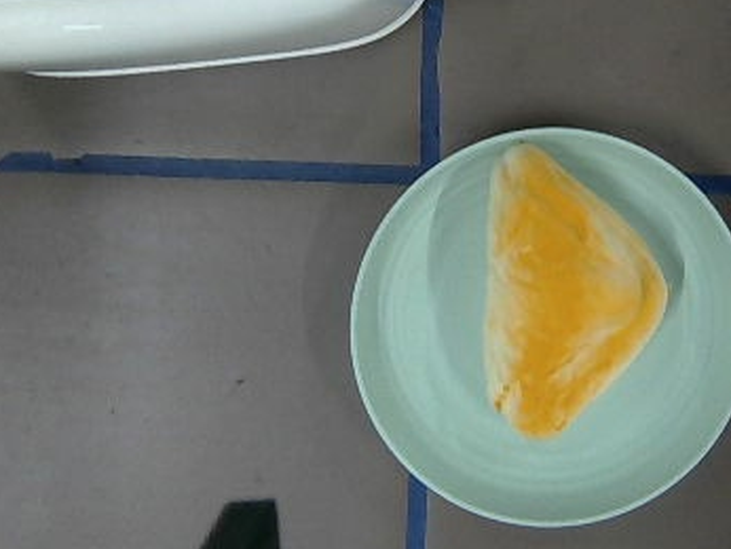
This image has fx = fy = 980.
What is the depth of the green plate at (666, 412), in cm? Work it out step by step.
Actual size: about 20.0 cm
Edges: (551, 129), (551, 524)
Apparent size = 524 - 129 = 395 px
Depth = focal length * actual size / apparent size = 980 * 20.0 / 395 = 49.6 cm
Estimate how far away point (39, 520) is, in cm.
50.5
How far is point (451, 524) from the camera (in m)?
0.512
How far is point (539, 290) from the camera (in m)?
0.455
